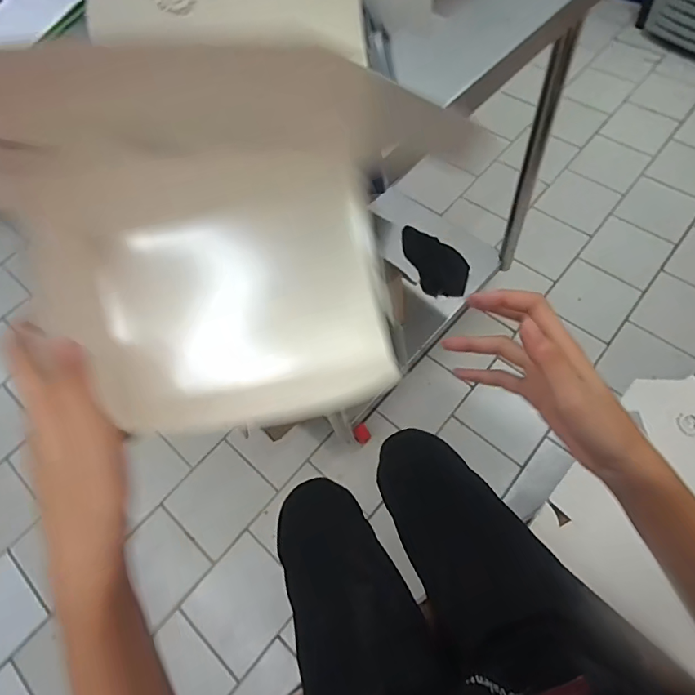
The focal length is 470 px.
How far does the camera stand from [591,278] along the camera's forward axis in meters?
1.23

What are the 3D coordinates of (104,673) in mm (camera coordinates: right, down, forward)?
(-121, 162, 251)

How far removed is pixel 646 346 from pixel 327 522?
1043 millimetres

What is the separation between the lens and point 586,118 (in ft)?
4.83

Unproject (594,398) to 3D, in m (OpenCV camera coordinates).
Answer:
(0.150, 0.031, 0.281)

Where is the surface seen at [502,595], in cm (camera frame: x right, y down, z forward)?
(16.4, 26.0, 50.2)

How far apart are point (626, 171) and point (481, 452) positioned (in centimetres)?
108.6

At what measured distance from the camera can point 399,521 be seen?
0.63 metres

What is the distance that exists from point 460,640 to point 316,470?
2.087 feet

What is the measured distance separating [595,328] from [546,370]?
3.670ft

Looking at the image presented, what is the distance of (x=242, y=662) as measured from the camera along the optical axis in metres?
1.00

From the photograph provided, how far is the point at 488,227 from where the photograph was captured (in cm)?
138.2

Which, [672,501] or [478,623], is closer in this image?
[672,501]

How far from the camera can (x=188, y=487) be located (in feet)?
3.62

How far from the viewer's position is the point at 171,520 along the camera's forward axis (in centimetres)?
109.3

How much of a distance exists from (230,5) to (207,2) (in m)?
0.02

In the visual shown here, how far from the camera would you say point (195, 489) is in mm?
1101

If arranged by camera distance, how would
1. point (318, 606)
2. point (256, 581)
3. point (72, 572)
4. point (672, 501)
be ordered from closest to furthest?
point (72, 572) < point (672, 501) < point (318, 606) < point (256, 581)

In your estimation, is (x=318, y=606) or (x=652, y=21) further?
(x=652, y=21)

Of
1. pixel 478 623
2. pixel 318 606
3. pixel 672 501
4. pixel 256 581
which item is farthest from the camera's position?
pixel 256 581

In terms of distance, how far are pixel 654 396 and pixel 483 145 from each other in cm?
109.1

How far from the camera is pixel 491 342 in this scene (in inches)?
13.77

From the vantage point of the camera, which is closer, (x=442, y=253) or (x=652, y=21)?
(x=442, y=253)
